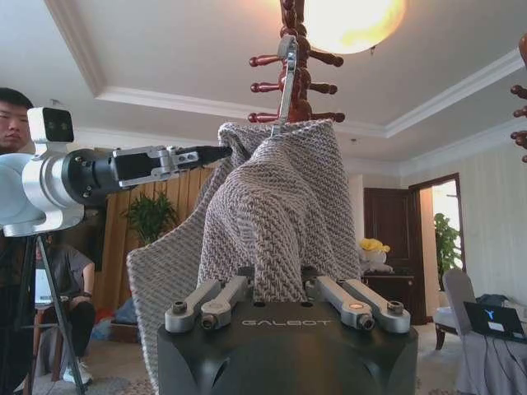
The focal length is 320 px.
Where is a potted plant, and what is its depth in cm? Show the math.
Location: (151, 216)
Endpoints: (132, 229), (169, 200)
Size in the image = √((169 - 132)² + (229 - 200)²) = 47 px
Actual size ≈ 62.3 cm
Distance = focal length × actual size / size in the image = 320 × 62.3 / 47 = 424.2 cm
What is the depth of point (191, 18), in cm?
230.9
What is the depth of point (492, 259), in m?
3.74
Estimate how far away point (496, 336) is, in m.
2.32
